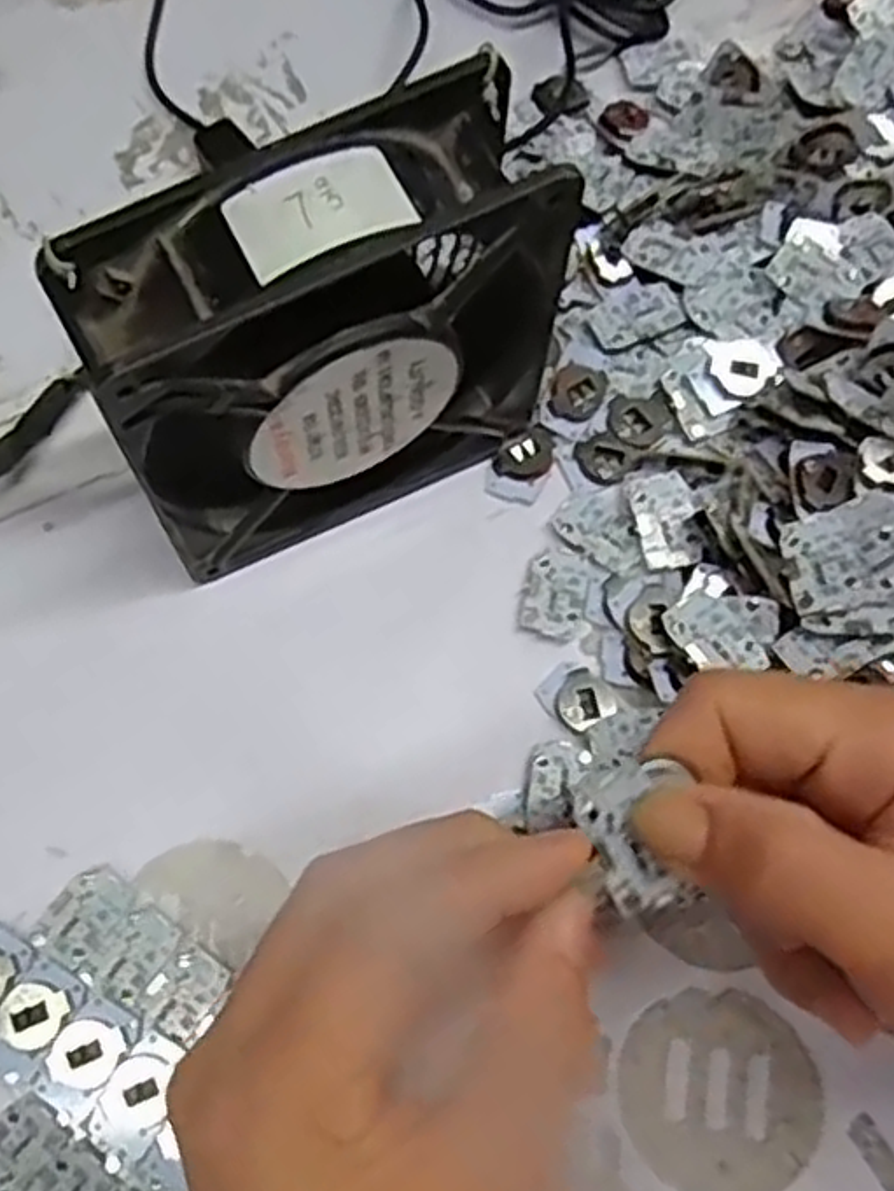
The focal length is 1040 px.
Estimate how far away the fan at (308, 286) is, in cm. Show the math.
Edge pixels: (91, 396), (582, 180)
True span ~ 14.7 cm
Apparent span = sqrt((582 - 91)**2 + (396 - 180)**2) = 536 px
Depth = focal length * true span / apparent span = 1040 * 14.7 / 536 = 28.5 cm
